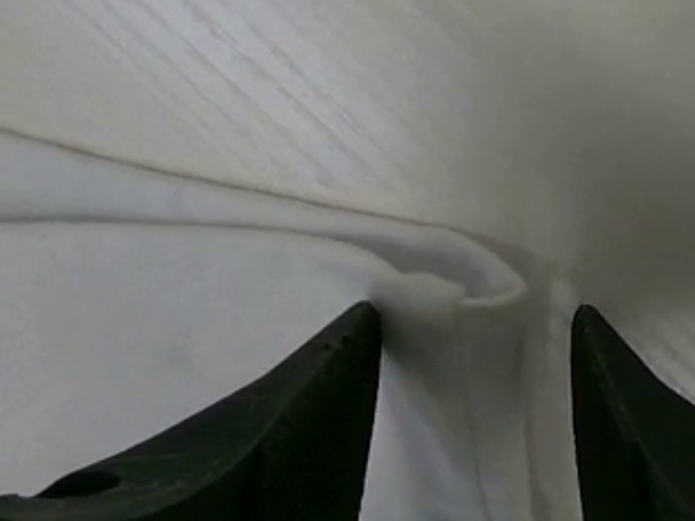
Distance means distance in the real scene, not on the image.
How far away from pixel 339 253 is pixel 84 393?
60mm

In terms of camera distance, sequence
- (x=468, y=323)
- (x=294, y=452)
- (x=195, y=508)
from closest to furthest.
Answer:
(x=195, y=508)
(x=294, y=452)
(x=468, y=323)

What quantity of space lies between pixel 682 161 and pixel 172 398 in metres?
0.10

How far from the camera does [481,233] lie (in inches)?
5.69

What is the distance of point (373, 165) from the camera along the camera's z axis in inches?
5.73

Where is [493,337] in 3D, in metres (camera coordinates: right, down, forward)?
(0.023, 0.012, 0.141)

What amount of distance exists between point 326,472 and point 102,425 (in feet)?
0.26

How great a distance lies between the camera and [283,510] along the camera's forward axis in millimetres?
90

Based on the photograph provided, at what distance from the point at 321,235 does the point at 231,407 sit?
0.175 feet

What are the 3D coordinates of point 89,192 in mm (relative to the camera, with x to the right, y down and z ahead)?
(-44, -12, 162)

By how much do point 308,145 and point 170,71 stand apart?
1.01 inches

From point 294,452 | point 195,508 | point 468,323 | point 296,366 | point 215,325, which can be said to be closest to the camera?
point 195,508

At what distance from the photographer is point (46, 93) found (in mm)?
161

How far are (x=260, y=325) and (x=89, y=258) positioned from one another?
0.03 m

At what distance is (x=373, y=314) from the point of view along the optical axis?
0.474 ft

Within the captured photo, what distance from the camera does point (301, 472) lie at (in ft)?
0.32

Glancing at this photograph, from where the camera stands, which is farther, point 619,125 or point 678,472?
point 619,125

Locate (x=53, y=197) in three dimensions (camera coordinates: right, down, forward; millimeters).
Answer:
(-51, -11, 165)

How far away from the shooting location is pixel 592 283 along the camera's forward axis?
0.465 feet

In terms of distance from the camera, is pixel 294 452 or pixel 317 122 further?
pixel 317 122

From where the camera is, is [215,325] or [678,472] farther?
[215,325]

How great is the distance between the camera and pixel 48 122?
16.4 centimetres

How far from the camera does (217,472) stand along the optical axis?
0.08 meters
